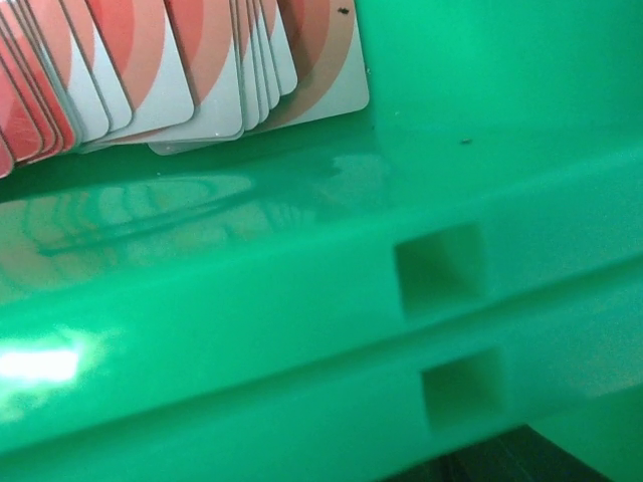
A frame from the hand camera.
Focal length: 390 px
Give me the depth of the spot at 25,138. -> Approximately 11.7 cm.
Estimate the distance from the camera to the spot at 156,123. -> 12.7 cm from the camera.
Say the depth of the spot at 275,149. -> Roughly 15.4 cm from the viewpoint.
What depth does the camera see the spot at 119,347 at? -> Depth: 4.0 cm.
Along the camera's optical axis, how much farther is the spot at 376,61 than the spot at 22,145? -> My estimate is 2.6 cm.
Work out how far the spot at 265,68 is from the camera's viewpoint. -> Depth: 13.2 cm.
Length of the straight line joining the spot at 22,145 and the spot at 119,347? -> They're about 11.1 cm apart.
